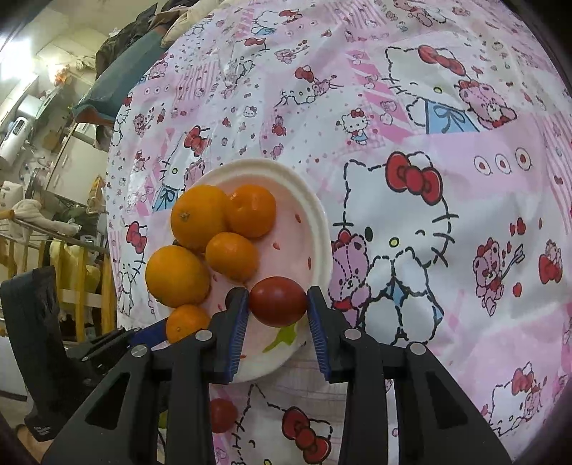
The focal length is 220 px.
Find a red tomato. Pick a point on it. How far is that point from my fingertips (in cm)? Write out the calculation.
Where the fingertips would meet: at (279, 299), depth: about 12.9 cm
Red tomato: at (277, 300), depth: about 11.1 cm
Ahead = object depth - fingertip depth = 11.1 - 12.9 = -1.8 cm
Right of the fingertips: about -0.1 cm
Down from the fingertips: about -0.4 cm
Total distance = sqrt(ahead^2 + right^2 + down^2) = sqrt((-1.8)^2 + (-0.1)^2 + (-0.4)^2) = 1.8 cm
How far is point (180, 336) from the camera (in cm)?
15.3
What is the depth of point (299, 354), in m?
0.146
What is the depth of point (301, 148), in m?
0.184
